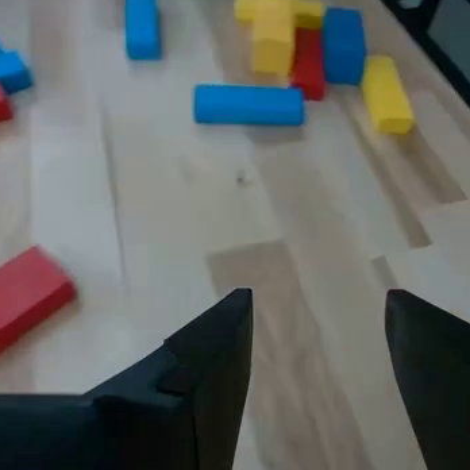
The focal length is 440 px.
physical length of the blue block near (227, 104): 73 mm
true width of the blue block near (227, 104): 26 mm
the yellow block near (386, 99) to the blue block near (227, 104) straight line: 115 mm
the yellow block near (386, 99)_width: 29 mm
